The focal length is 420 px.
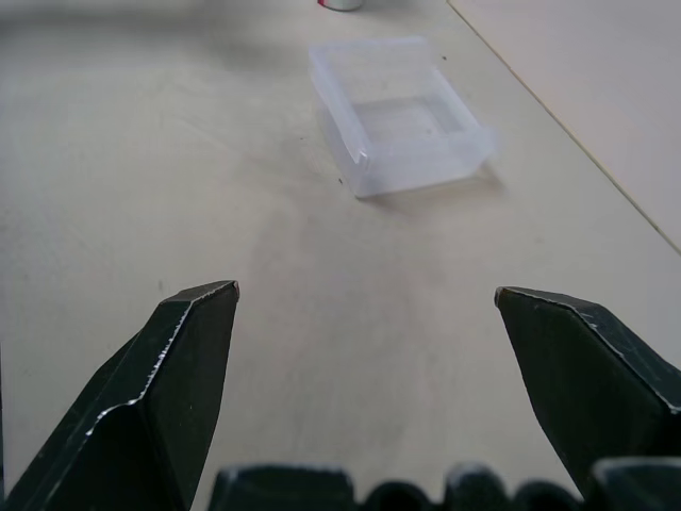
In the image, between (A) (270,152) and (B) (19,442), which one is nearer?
(B) (19,442)

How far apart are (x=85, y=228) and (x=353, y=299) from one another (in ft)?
0.485

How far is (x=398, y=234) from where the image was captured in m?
0.254

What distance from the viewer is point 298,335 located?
20.7 cm

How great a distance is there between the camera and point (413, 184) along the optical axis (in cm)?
27.3

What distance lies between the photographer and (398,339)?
0.214 m

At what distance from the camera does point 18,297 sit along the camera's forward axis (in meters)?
0.196

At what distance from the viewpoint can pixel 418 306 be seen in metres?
0.227

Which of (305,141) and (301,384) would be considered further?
(305,141)

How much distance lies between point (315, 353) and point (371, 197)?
0.112 metres

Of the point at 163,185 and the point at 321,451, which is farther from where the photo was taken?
the point at 163,185

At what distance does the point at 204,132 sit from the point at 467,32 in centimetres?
27.7

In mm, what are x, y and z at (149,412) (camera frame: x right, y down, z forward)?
(-26, 22, 59)

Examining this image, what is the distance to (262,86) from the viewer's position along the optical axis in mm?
311

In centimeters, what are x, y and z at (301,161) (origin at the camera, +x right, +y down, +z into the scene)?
(-2.2, -6.1, 27.7)

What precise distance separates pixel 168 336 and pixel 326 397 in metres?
0.134

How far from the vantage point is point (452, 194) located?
27.8 centimetres

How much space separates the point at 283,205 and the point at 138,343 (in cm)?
19.3

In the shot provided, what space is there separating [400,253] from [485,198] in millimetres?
80

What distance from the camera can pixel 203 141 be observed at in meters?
0.273

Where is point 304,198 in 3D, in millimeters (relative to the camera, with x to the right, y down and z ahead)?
(-18, -34, 260)
